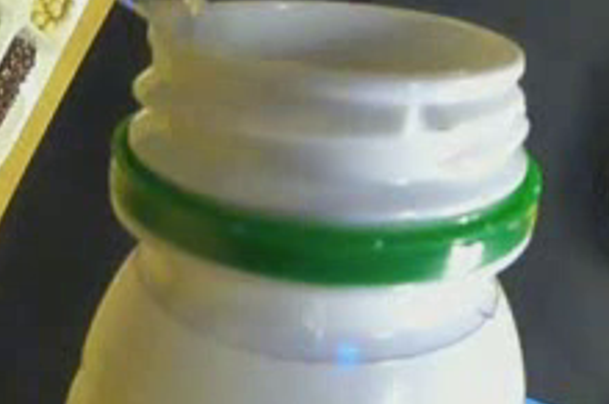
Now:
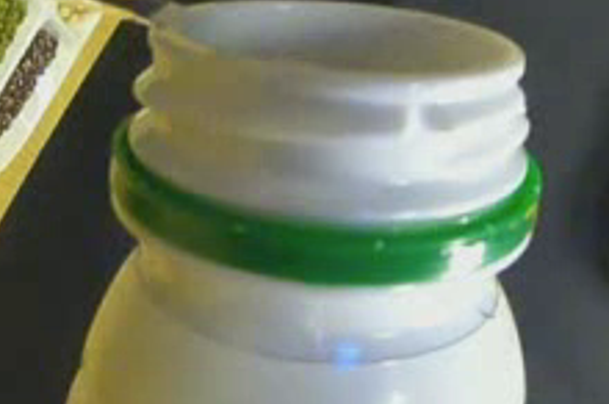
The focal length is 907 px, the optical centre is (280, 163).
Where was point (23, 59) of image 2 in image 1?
[1, 68]
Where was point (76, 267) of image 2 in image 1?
[70, 275]
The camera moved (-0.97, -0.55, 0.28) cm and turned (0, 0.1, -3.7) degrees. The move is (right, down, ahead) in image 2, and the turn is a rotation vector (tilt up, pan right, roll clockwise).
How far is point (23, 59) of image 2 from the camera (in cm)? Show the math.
Match in image 1: (1, 68)
Lens distortion: too large to triangulate
Depth ≈ 41.5 cm
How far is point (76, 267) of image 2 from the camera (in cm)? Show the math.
Match in image 1: (70, 275)
Lens distortion: too large to triangulate
Depth ≈ 71.8 cm
